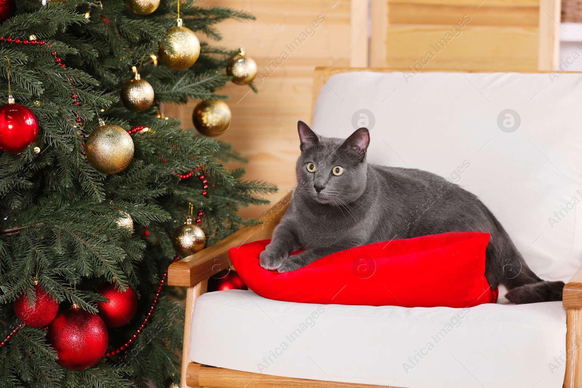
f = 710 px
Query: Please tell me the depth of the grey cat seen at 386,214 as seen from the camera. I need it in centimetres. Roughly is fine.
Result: I'd say 117 centimetres.
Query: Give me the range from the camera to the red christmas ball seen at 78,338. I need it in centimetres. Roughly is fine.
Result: The camera is 113 centimetres from the red christmas ball seen at 78,338.
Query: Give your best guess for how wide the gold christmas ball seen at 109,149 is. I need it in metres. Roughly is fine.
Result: It measures about 0.08 metres.
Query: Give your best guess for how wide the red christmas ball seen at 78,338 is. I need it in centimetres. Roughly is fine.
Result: I'd say 10 centimetres.
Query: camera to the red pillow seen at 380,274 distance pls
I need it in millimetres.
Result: Maybe 1014 millimetres.
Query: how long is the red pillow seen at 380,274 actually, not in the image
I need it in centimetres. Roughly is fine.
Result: around 35 centimetres
